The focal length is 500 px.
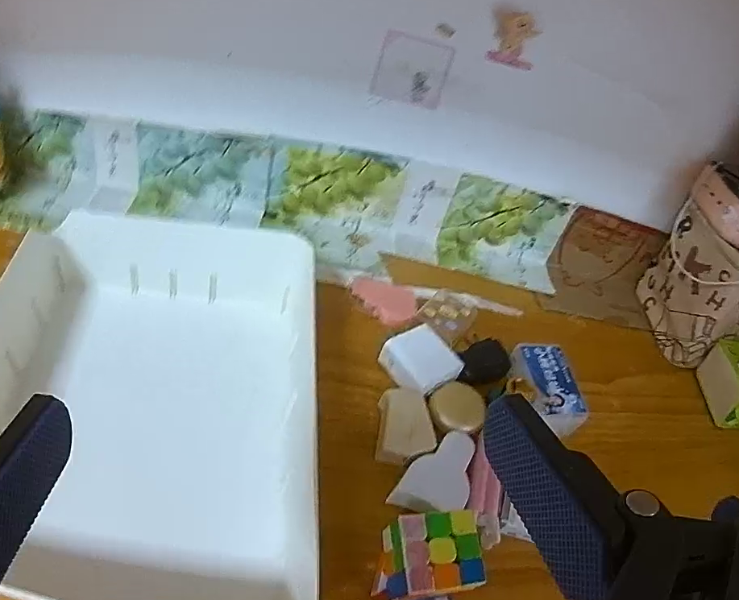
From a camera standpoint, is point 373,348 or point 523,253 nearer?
point 373,348

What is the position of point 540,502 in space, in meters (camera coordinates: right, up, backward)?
(0.036, -0.040, -0.090)

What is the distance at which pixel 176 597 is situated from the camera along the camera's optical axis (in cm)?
26.3

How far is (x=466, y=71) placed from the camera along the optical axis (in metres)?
0.456

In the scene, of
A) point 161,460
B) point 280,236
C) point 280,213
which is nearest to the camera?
point 161,460

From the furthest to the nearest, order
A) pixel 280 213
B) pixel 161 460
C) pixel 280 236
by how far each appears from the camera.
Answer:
1. pixel 280 213
2. pixel 280 236
3. pixel 161 460

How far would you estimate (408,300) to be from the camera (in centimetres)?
49.8

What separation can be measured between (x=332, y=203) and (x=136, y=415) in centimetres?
32.6

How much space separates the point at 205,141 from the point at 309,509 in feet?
1.320

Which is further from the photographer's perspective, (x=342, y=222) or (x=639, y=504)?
(x=342, y=222)

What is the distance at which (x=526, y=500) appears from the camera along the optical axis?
0.310 feet

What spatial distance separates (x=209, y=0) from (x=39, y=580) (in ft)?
1.681

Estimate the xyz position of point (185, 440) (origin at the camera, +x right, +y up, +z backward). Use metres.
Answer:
(-0.135, -0.109, -0.346)

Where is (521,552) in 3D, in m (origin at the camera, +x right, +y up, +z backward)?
(0.129, -0.201, -0.349)

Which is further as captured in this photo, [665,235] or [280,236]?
[665,235]

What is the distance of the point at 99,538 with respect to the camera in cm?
27.2

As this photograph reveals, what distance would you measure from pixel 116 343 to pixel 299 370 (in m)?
0.171

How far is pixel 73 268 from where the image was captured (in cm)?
40.5

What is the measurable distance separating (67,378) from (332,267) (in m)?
0.291

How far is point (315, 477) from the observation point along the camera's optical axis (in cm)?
26.6

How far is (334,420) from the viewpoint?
398mm

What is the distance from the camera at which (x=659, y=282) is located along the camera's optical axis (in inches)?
23.27

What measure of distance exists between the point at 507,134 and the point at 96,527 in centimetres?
52.4
